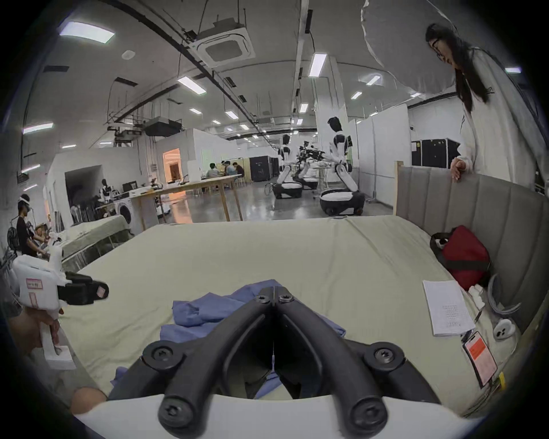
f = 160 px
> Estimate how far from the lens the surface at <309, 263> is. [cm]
57.3
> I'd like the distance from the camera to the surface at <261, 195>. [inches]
185.7
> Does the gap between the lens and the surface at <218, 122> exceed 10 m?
No.
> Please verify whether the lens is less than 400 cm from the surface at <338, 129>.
Yes.
